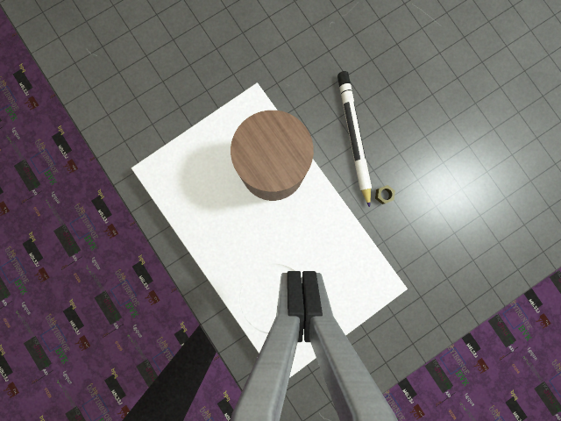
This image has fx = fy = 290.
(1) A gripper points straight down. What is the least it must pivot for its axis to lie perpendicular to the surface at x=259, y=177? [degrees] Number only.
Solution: 0
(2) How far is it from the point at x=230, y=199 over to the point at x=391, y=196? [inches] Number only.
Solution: 5
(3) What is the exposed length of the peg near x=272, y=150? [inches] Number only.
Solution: 2
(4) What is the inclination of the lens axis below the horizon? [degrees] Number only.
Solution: 86
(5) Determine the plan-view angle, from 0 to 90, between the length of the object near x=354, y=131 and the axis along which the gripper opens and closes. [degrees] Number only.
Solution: 79
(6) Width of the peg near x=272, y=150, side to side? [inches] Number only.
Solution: 2
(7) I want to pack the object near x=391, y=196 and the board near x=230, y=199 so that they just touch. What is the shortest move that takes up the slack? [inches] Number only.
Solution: 1
